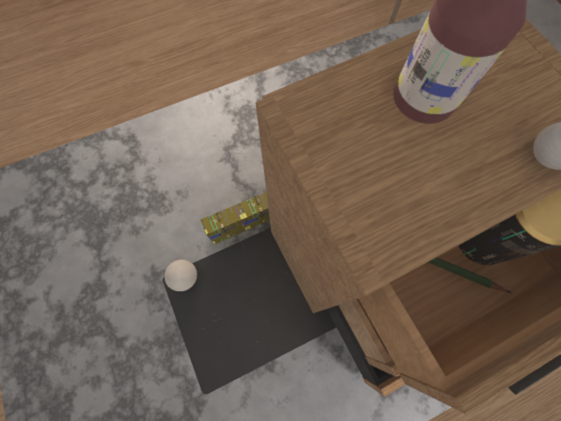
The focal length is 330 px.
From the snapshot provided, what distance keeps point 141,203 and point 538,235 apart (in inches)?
29.74

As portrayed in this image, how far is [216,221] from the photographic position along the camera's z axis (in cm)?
68.7

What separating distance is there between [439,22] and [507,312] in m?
0.307

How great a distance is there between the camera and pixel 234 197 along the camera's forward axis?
0.800 meters

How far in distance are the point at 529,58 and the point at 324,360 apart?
0.602 meters

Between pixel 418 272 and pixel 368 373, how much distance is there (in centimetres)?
26.2

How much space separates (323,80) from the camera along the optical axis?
0.327 metres

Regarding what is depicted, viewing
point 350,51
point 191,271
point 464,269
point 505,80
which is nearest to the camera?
point 505,80

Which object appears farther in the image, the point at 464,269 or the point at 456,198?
the point at 464,269

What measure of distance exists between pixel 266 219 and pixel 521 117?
530mm

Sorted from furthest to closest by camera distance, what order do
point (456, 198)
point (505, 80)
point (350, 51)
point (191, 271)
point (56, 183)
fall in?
point (350, 51) → point (56, 183) → point (191, 271) → point (505, 80) → point (456, 198)

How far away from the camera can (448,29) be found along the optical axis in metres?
0.226

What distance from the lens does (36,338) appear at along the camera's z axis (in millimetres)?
700

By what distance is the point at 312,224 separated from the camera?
325mm

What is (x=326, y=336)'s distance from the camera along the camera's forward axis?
698 mm

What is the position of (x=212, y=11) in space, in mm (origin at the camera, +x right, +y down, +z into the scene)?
(-421, -1229, 2048)

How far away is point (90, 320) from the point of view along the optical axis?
71.1 centimetres

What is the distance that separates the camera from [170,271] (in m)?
0.680

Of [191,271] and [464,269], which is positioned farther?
[191,271]

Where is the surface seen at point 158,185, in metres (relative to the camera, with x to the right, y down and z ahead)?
(-0.300, -0.061, 0.812)

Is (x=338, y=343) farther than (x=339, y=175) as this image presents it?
Yes

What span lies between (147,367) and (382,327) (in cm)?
53.5

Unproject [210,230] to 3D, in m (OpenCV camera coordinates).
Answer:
(-0.143, 0.041, 0.681)
